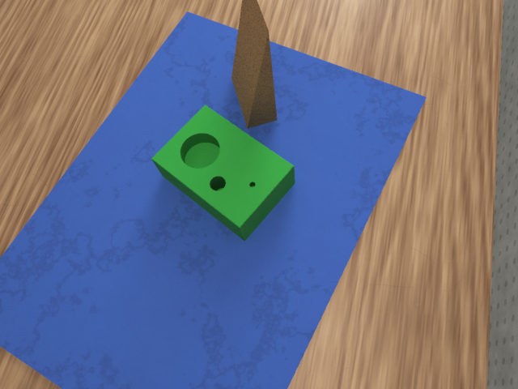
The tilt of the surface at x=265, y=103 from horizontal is 90 degrees.
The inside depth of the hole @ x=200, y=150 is 1.5 cm.
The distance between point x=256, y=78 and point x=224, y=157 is 6.6 cm.
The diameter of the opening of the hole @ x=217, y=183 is 1.2 cm.
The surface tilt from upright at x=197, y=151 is 90 degrees.
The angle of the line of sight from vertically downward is 24 degrees.
